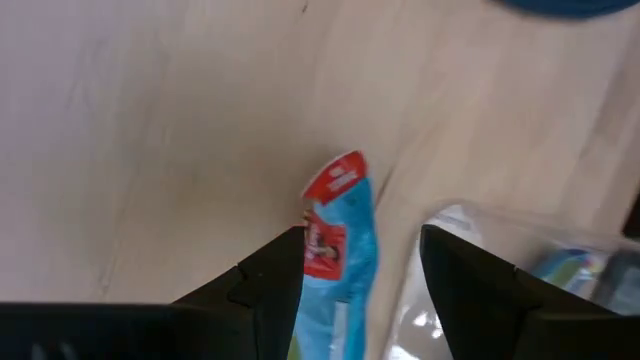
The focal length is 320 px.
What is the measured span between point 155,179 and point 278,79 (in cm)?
6.0

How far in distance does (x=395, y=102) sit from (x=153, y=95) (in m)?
0.10

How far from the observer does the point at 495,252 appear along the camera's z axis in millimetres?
203

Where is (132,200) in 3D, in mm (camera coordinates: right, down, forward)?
(-68, 6, 115)

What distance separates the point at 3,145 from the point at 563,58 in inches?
10.77

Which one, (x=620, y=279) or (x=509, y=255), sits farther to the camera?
(x=620, y=279)

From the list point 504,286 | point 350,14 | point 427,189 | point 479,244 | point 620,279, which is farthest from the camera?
point 620,279

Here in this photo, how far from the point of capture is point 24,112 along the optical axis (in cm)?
9.8

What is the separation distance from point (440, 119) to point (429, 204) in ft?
0.15

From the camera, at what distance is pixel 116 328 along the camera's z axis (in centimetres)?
3.6

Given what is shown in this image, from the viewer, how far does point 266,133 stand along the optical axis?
0.13 metres

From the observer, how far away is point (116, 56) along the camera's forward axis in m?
0.10

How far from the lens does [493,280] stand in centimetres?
6.7

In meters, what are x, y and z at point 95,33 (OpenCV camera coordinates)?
(-0.072, -0.048, 0.102)

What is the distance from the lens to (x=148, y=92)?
111 millimetres

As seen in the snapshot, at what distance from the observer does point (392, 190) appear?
16.2 cm

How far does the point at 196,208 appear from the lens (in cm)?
12.5

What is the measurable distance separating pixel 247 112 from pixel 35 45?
0.215 feet

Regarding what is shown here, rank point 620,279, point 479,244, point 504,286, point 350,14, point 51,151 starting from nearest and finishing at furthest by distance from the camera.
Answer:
point 504,286, point 51,151, point 350,14, point 479,244, point 620,279

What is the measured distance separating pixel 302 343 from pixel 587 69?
0.24 meters

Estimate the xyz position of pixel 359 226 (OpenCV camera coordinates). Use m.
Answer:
(0.014, 0.017, 0.128)

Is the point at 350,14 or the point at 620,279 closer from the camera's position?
the point at 350,14

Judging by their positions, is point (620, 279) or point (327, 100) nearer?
point (327, 100)
